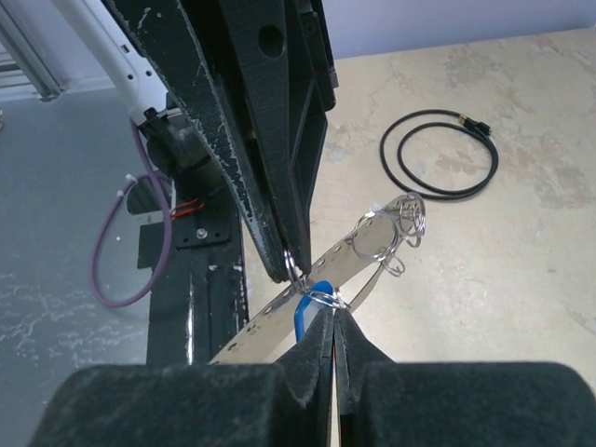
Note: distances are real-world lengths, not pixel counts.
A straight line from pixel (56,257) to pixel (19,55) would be 14.1 inches long.
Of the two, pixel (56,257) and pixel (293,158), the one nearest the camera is pixel (293,158).
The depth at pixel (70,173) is 24.6 inches.
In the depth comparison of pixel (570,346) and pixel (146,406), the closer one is pixel (146,406).
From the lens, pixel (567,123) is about 23.5 inches away.
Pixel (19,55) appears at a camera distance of 26.7 inches.
